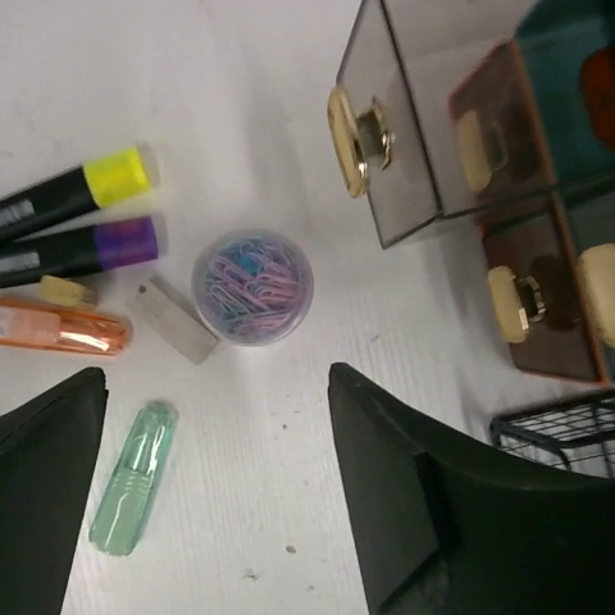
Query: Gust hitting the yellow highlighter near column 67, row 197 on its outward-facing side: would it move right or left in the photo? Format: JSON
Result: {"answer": "right"}
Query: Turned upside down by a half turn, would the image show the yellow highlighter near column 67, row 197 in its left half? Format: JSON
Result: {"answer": "no"}
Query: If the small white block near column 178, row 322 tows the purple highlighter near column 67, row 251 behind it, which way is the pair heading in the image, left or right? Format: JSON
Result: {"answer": "right"}
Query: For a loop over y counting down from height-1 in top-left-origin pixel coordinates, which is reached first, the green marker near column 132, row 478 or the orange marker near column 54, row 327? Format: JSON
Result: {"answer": "the green marker"}
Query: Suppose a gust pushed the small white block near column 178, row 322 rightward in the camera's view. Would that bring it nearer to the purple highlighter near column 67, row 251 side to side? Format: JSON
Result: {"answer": "no"}
